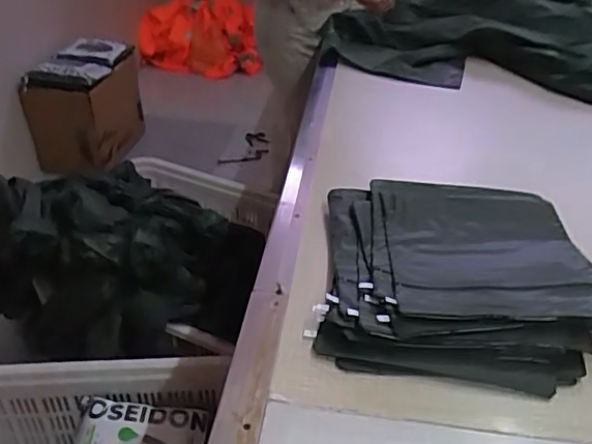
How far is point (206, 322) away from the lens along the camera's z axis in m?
1.211

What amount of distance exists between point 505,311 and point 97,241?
0.888 meters

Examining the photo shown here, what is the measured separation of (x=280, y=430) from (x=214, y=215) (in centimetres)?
91.1

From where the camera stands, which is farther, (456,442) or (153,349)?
(153,349)

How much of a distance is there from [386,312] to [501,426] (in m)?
0.170

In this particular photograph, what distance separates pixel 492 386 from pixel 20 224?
98.2cm

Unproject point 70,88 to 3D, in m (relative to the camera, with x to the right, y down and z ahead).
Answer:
(-0.831, -0.491, 2.137)

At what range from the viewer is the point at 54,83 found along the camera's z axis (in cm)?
216.5

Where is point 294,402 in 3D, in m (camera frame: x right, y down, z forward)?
(-0.002, 0.192, 0.609)

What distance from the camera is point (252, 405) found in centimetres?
60.1

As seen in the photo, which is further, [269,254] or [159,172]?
[159,172]

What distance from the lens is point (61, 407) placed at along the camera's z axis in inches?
46.21

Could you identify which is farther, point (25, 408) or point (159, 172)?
point (159, 172)

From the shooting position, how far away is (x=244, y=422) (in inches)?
23.01

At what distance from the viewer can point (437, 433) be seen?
23.06 inches

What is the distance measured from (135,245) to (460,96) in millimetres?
832

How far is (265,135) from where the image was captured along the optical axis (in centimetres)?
250.3

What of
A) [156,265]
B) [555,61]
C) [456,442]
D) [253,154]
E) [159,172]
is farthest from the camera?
[253,154]

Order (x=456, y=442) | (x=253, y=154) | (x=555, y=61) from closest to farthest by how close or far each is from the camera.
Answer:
(x=456, y=442), (x=555, y=61), (x=253, y=154)

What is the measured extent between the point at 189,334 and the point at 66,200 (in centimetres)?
41.5

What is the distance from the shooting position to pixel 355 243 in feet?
2.685

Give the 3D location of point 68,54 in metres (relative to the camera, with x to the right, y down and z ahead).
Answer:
(-0.903, -0.665, 2.306)

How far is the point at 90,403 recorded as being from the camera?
1.165 meters
